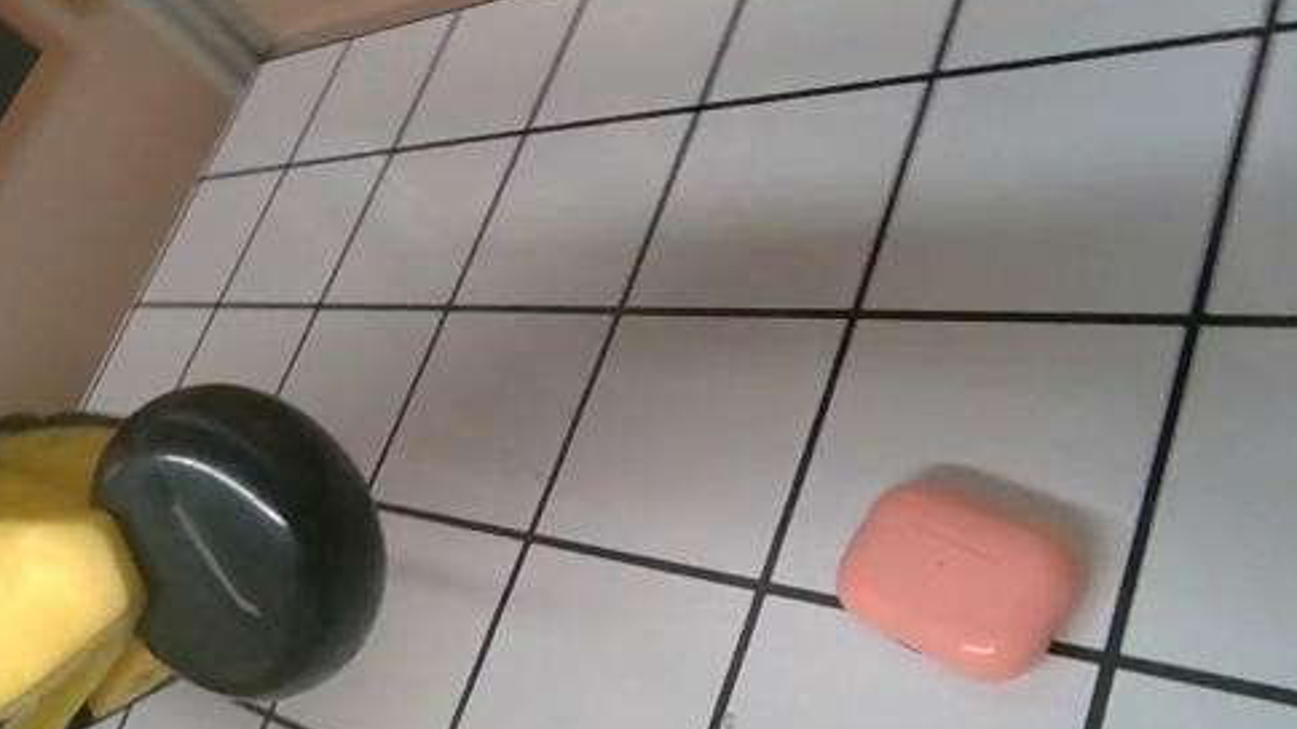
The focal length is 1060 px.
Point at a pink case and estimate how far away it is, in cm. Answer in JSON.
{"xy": [944, 574], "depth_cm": 28.1}
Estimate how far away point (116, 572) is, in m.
0.153
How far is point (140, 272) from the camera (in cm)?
71.7
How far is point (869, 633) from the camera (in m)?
0.308
